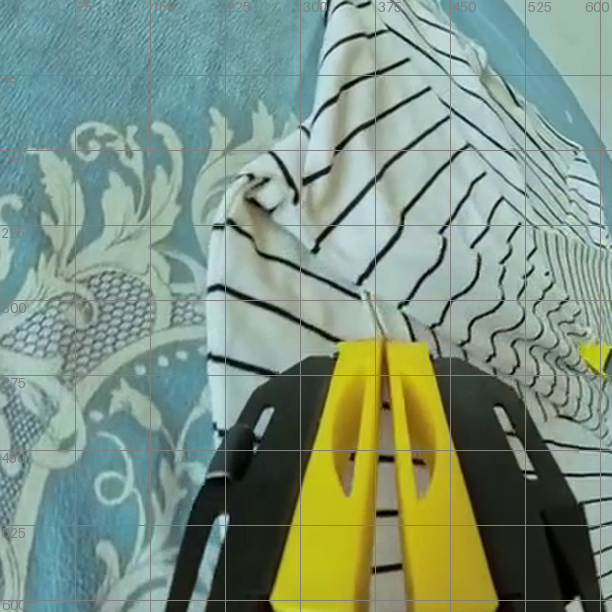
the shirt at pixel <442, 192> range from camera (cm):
41.3
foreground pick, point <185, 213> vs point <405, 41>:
point <185, 213>
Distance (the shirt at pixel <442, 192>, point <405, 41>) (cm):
21.7
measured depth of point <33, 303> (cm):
19.7
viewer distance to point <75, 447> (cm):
18.9
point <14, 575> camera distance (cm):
15.0
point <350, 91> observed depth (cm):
36.3
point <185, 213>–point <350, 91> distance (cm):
19.7
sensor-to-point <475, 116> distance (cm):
53.2
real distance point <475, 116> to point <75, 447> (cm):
57.4
